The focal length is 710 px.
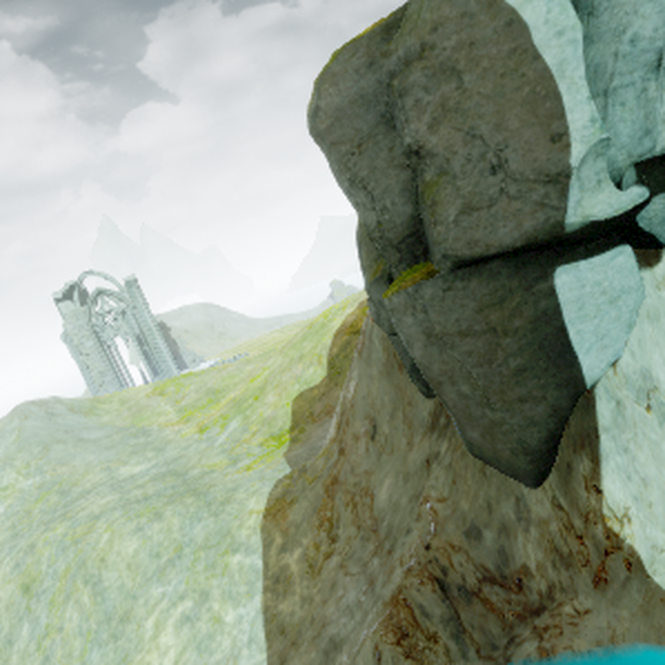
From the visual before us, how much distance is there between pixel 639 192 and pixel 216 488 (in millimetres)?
17712

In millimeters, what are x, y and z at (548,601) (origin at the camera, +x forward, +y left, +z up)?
(14663, -4711, -5871)

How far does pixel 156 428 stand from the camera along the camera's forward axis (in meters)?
36.3

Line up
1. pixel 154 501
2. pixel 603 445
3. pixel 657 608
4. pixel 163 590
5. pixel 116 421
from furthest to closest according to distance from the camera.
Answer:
pixel 116 421, pixel 154 501, pixel 163 590, pixel 603 445, pixel 657 608

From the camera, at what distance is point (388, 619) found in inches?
590

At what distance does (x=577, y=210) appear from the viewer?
43.1 feet

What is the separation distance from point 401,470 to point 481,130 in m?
9.11

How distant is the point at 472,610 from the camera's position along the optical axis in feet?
49.2

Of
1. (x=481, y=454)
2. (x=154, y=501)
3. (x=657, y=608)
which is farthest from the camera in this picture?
(x=154, y=501)

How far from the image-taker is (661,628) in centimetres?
1287

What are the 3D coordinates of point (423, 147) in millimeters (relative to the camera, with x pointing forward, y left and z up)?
(14344, -1892, 3653)

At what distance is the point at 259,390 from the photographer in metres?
33.7

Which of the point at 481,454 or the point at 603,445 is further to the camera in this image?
the point at 481,454

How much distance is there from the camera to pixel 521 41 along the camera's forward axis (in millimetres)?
13174

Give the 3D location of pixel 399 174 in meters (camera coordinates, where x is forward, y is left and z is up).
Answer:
(15.34, -1.50, 3.33)

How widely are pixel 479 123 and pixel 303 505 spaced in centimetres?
1233

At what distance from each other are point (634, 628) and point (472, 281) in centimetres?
775

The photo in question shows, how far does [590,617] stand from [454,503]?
3855 millimetres

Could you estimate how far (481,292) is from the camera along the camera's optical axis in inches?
566

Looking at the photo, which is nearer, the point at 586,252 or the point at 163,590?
the point at 586,252

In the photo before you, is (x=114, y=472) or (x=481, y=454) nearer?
(x=481, y=454)

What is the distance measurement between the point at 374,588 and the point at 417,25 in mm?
12379

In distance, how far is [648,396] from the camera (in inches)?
552
